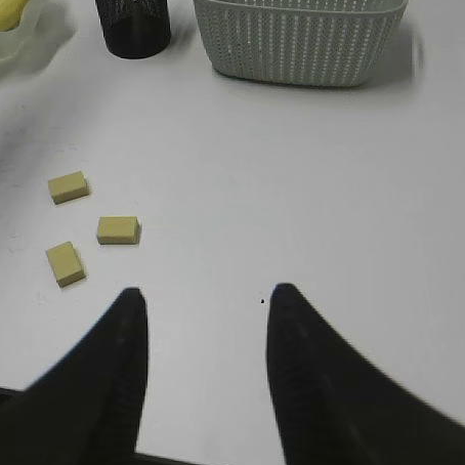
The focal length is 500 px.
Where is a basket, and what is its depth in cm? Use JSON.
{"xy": [301, 40], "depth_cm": 45.8}
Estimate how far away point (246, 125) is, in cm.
48.0
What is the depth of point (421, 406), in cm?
7.4
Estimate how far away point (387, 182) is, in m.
0.43
